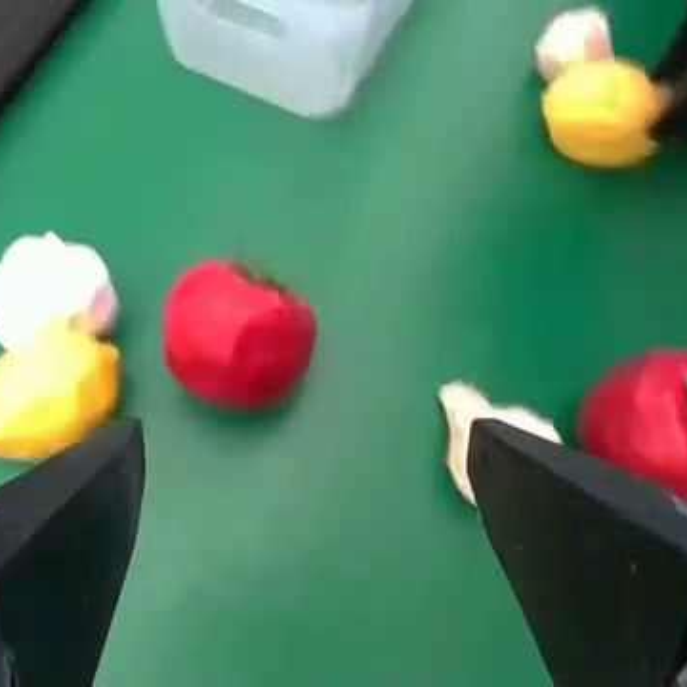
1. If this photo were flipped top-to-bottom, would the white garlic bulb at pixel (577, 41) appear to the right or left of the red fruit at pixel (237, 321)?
right
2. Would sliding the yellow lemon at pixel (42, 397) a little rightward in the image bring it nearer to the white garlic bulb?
yes
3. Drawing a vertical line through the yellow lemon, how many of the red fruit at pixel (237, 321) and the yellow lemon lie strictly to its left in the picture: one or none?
none
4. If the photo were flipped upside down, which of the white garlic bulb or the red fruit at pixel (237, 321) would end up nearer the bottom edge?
the white garlic bulb
